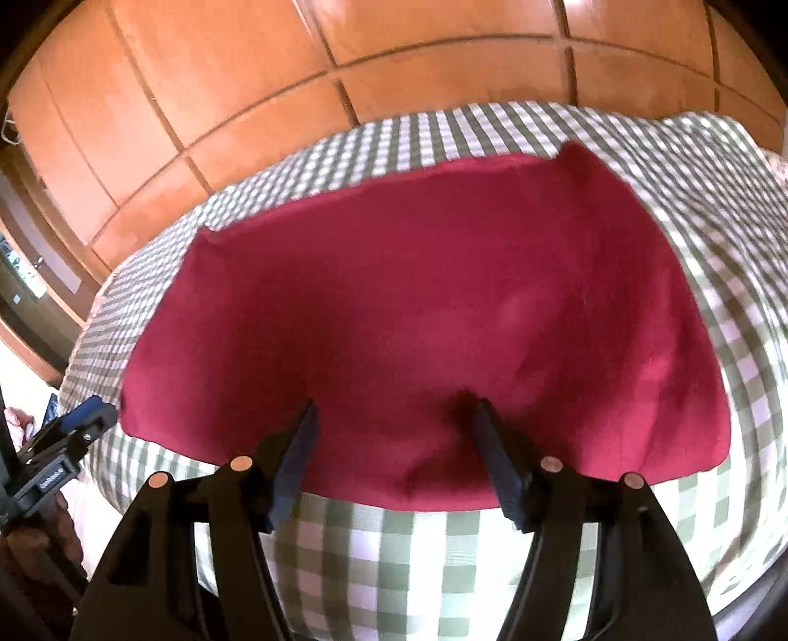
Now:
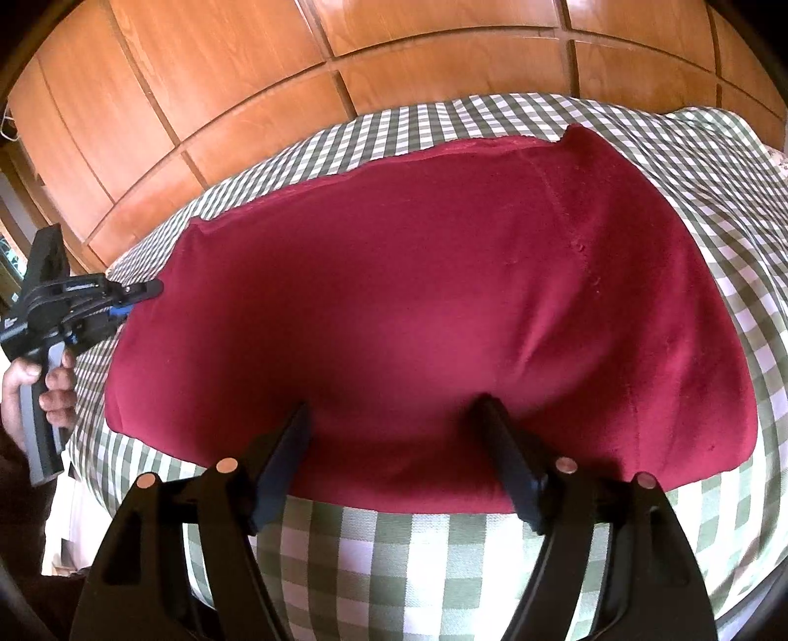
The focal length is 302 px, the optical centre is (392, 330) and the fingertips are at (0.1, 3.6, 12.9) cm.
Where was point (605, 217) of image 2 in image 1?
[595, 235]
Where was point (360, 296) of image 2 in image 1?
[363, 306]
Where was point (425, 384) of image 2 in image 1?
[424, 388]
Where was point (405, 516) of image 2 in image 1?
[408, 510]
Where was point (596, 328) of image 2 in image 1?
[584, 337]
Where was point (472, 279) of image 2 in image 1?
[468, 293]
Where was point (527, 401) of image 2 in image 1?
[518, 406]
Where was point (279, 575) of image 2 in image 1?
[295, 565]
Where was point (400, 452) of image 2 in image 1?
[404, 451]
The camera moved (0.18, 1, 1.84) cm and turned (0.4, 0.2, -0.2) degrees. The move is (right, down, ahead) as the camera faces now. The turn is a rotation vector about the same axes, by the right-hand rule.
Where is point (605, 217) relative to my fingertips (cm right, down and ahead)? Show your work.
Same point in image 1: (595, 235)
Lens distortion: too large to triangulate
Estimated depth ≈ 13.3 cm
Right of the camera ≈ 12.2 cm
Down from the camera ≈ -6.5 cm
From the fingertips = (right, down, depth) - fingertips = (12.2, -6.5, 13.3) - (0.1, 3.6, 12.9) = (12.1, -10.1, 0.4) cm
Would the fingertips close on that exact spot? no
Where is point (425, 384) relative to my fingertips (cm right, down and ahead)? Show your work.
Same point in image 1: (424, 388)
Lens distortion: too large to triangulate
Estimated depth ≈ 12.5 cm
Right of the camera = (x - centre x) · depth / focal length = (425 - 392) · 12.5 / 302 = 1.4 cm
Down from the camera = (y - centre y) · depth / focal length = (384 - 330) · 12.5 / 302 = 2.2 cm
From the fingertips = (right, down, depth) - fingertips = (1.4, 2.2, 12.5) - (0.1, 3.6, 12.9) = (1.3, -1.4, -0.4) cm
Would the fingertips close on that exact spot? maybe
